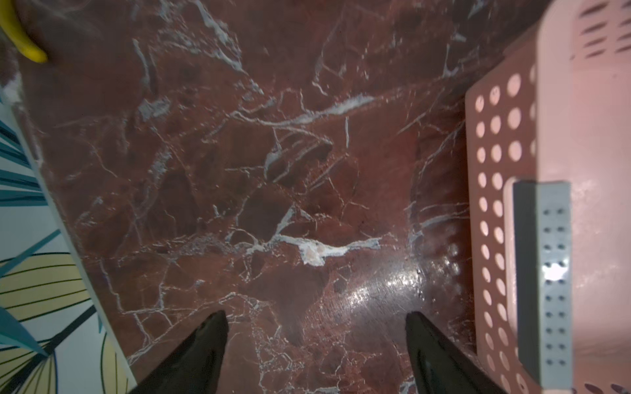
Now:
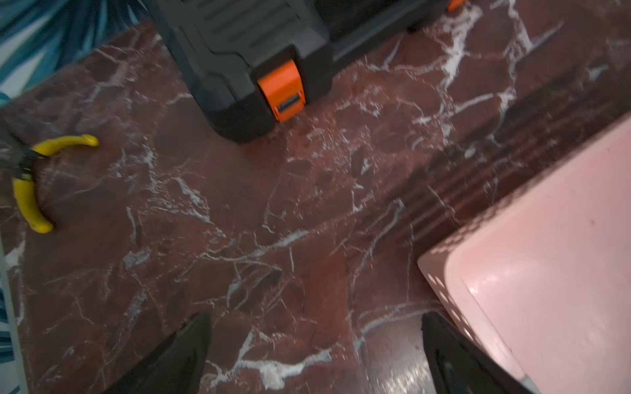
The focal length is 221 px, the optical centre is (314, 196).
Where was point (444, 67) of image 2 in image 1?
out of view
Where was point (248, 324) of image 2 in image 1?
[288, 200]
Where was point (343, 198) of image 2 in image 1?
[432, 54]
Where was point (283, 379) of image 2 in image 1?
[323, 258]
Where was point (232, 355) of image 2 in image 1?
[270, 228]
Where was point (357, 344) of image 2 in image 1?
[413, 237]
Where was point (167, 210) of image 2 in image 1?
[186, 48]
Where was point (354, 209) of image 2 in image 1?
[445, 72]
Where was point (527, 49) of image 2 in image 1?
out of view
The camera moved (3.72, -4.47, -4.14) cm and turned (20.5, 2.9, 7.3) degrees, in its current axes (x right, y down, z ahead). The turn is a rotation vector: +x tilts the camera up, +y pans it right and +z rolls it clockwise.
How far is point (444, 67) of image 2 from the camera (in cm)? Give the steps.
In image 1: out of view, so can't triangulate
Depth ≈ 25.1 cm
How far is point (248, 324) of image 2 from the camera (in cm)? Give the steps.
In image 1: (288, 200)
Lens distortion: small, but non-square pixels can throw off triangulation
Depth ≈ 21.1 cm
